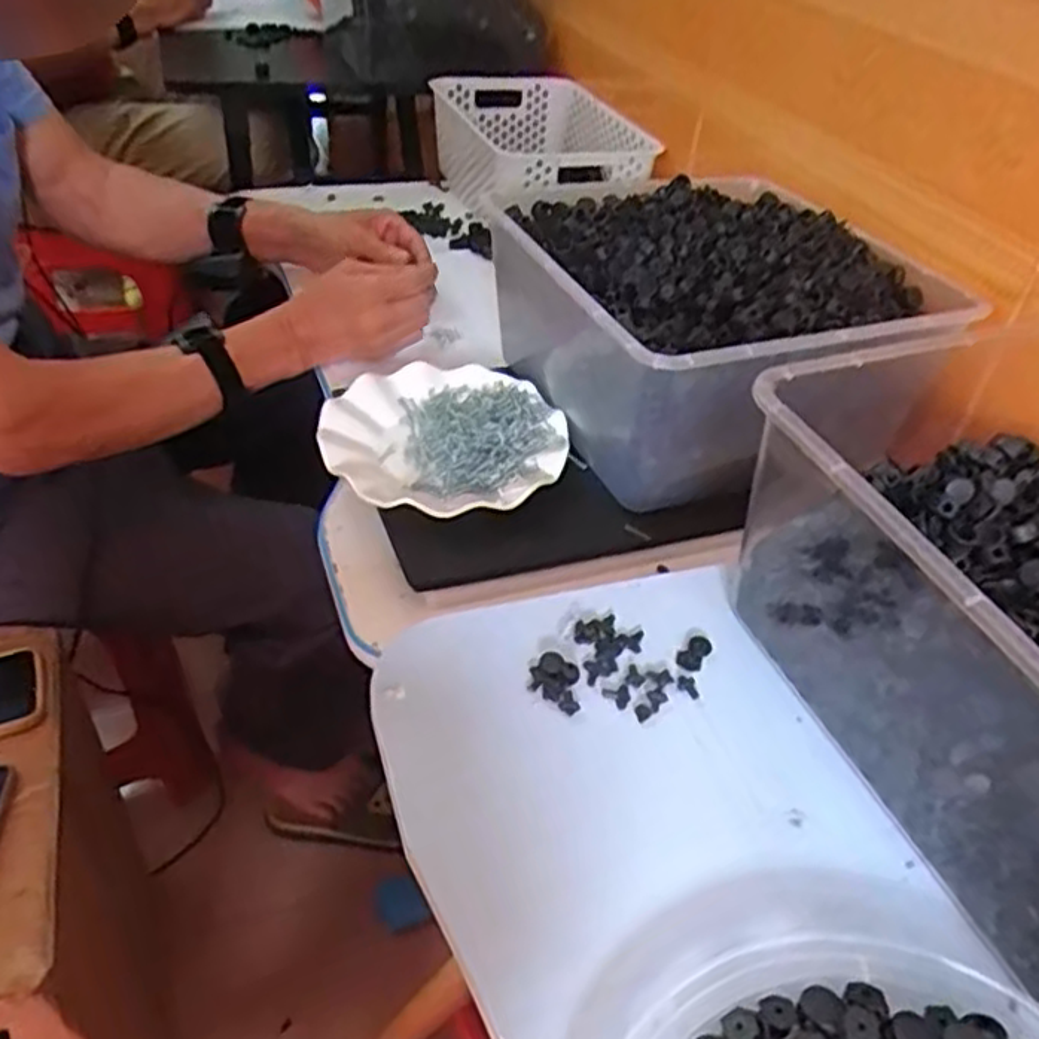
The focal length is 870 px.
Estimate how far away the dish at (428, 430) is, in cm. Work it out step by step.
Endpoints: (316, 433), (569, 447)
Physical size ≈ 19.2 cm
Size in the image = √((569 − 316)² + (447 − 433)²) = 253 px
Distance = focal length × physical size / size in the image = 870 × 19.2 / 253 = 66.0 cm
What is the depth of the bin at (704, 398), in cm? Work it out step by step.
Endpoints: (495, 272), (990, 310)
Physical size ≈ 40.3 cm
Size in the image = √((990 − 495)² + (310 − 272)²) = 496 px
Distance = focal length × physical size / size in the image = 870 × 40.3 / 496 = 70.7 cm
